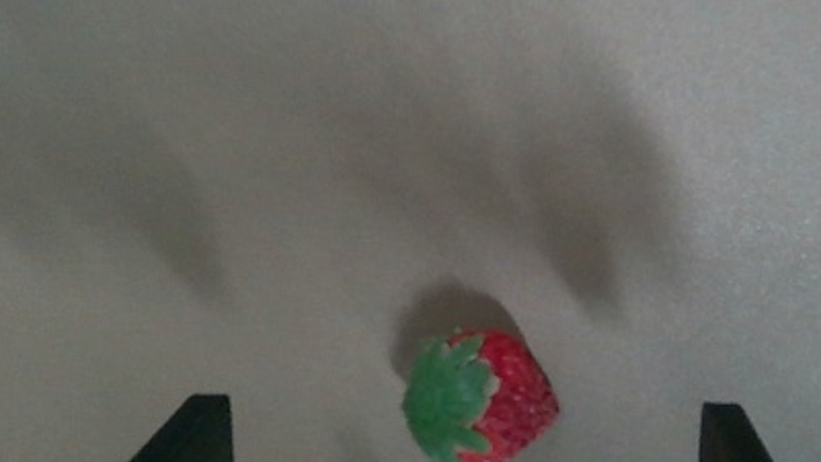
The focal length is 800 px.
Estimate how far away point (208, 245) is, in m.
0.189
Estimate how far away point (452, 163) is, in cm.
18.4
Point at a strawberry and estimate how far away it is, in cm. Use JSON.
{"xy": [481, 399], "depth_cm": 17.5}
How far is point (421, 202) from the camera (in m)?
0.186
